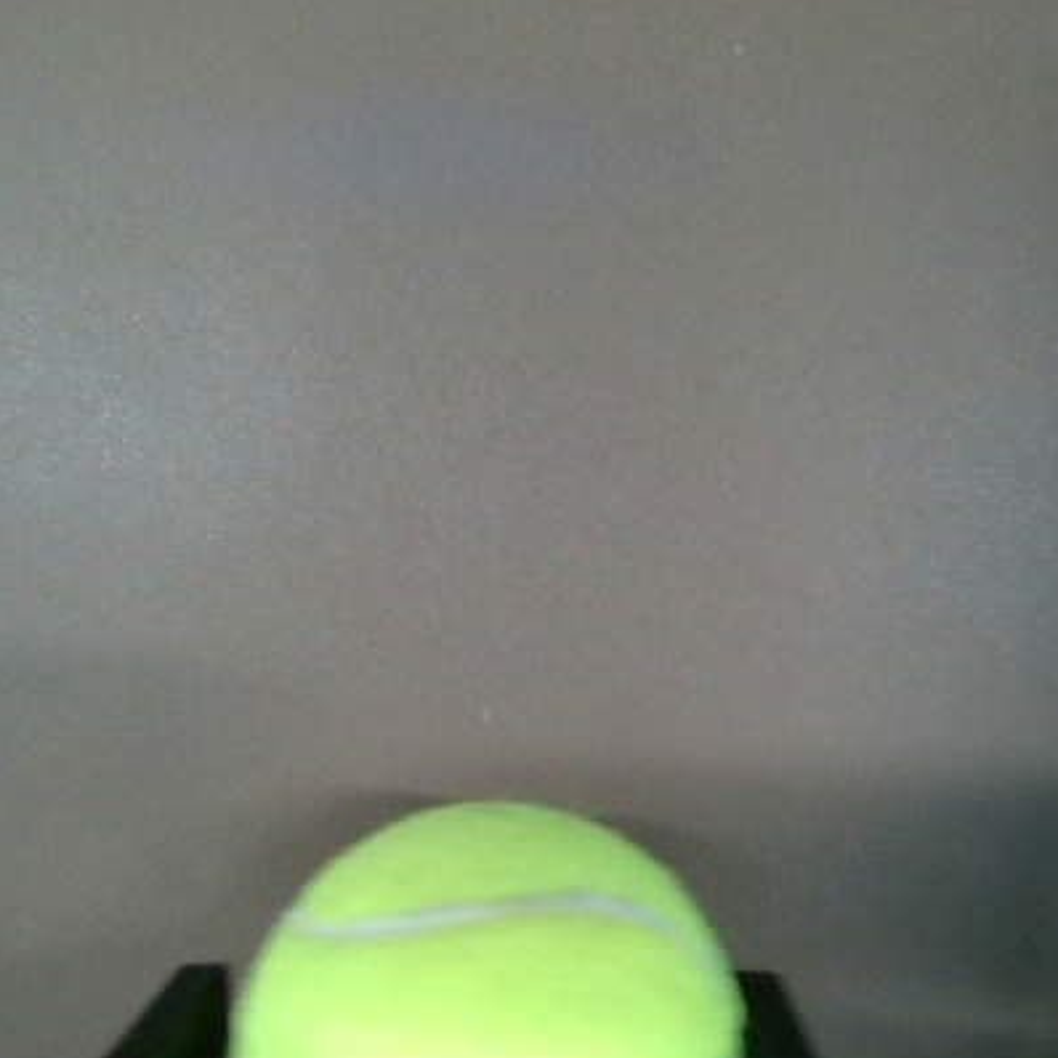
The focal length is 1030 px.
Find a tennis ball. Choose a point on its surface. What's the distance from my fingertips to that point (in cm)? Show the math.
Where the fingertips would meet: at (486, 1008), depth ≈ 16.4 cm
Tennis ball: at (485, 1048), depth ≈ 11.9 cm
Ahead = object depth - fingertip depth = 11.9 - 16.4 = -4.5 cm
Right of the fingertips ≈ 0.3 cm
Down from the fingertips ≈ -1.2 cm
Total distance = sqrt(ahead^2 + right^2 + down^2) = sqrt((-4.5)^2 + 0.3^2 + (-1.2)^2) = 4.7 cm
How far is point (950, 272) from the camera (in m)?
0.17
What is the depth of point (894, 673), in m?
0.17
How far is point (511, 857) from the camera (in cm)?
14.1
